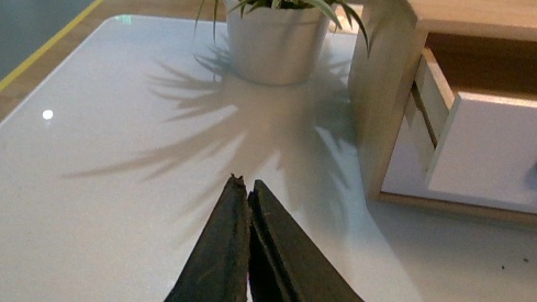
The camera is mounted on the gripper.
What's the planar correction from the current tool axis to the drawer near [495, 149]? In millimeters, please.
right: 183; down: 102
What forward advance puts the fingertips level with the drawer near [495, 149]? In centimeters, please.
15
